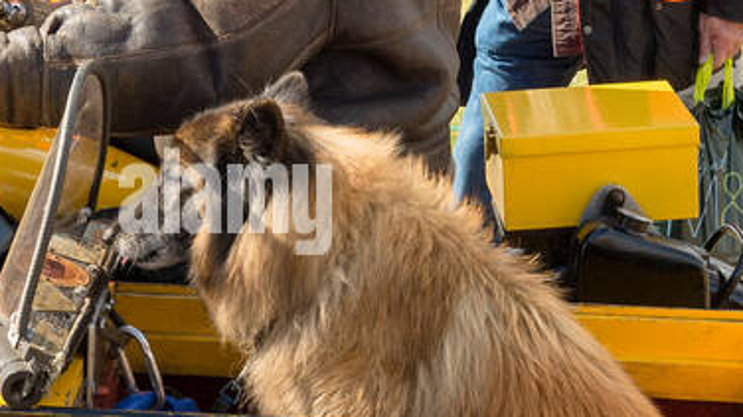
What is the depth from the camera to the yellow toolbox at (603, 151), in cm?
328.9
